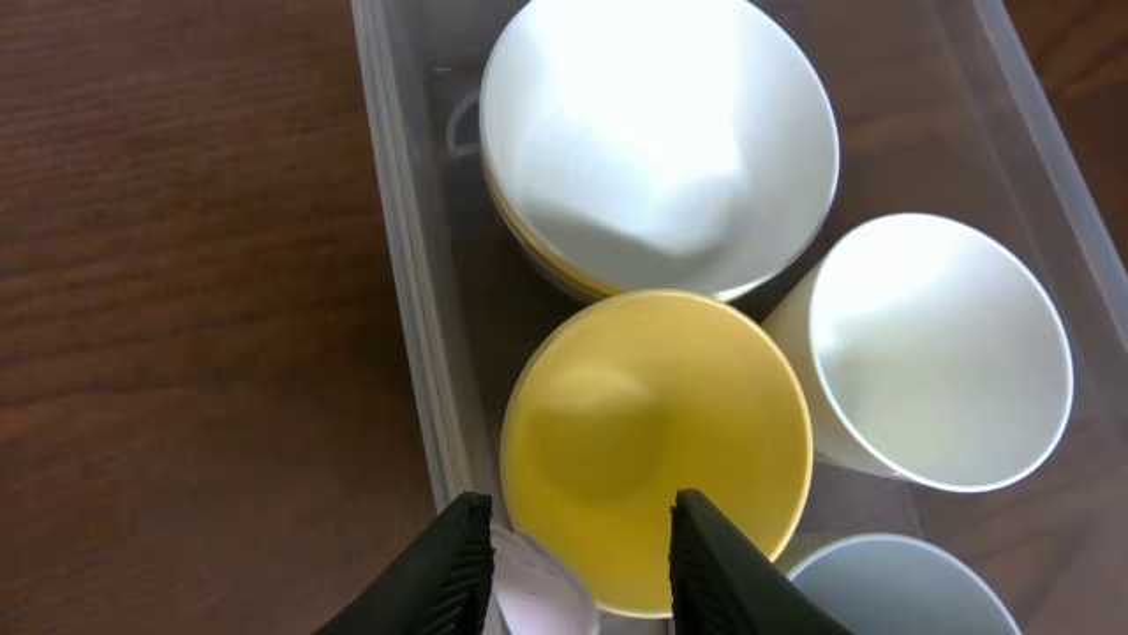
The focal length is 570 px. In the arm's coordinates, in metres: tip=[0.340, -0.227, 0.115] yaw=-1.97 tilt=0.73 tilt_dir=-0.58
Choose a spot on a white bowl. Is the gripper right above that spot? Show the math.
White bowl: at (660, 138)
Where the gripper would land: (511, 494)
Error right in the image ~ 0.053 m
Error up in the image ~ 0.140 m
Image right, in the arm's axes = (cos(yaw), sin(yaw)) = (cos(-1.97), sin(-1.97)) = (-0.389, -0.921)
Image up, in the arm's axes = (-sin(yaw), cos(yaw)) = (0.921, -0.389)
Move = error right * image right + error up * image up = 0.053 * (-0.389, -0.921) + 0.140 * (0.921, -0.389) = (0.108, -0.103) m
Target = tip + move = (0.340, -0.227) + (0.108, -0.103) = (0.448, -0.330) m
Distance to move = sqrt(0.108**2 + (-0.103)**2) = 0.149 m
Lined up (within 0.02 m)? 0.149 >= 0.02, so no
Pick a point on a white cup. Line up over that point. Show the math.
White cup: at (913, 328)
Where the gripper would land: (511, 494)
Error right in the image ~ 0.132 m
Error up in the image ~ 0.057 m
Image right, in the arm's axes = (cos(yaw), sin(yaw)) = (cos(-1.97), sin(-1.97)) = (-0.389, -0.921)
Image up, in the arm's axes = (-sin(yaw), cos(yaw)) = (0.921, -0.389)
Move = error right * image right + error up * image up = 0.132 * (-0.389, -0.921) + 0.057 * (0.921, -0.389) = (0.001, -0.144) m
Target = tip + move = (0.340, -0.227) + (0.001, -0.144) = (0.341, -0.371) m
Distance to move = sqrt(0.001**2 + (-0.144)**2) = 0.144 m
Lined up before moving (within 0.02 m)? 0.144 >= 0.02, so no
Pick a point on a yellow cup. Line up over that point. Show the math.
Yellow cup: at (656, 355)
Where the gripper would land: (511, 494)
Error right in the image ~ 0.032 m
Error up in the image ~ 0.040 m
Image right, in the arm's axes = (cos(yaw), sin(yaw)) = (cos(-1.97), sin(-1.97)) = (-0.389, -0.921)
Image up, in the arm's axes = (-sin(yaw), cos(yaw)) = (0.921, -0.389)
Move = error right * image right + error up * image up = 0.032 * (-0.389, -0.921) + 0.040 * (0.921, -0.389) = (0.024, -0.045) m
Target = tip + move = (0.340, -0.227) + (0.024, -0.045) = (0.364, -0.272) m
Distance to move = sqrt(0.024**2 + (-0.045)**2) = 0.051 m
Lined up before moving (within 0.02 m)? 0.051 >= 0.02, so no
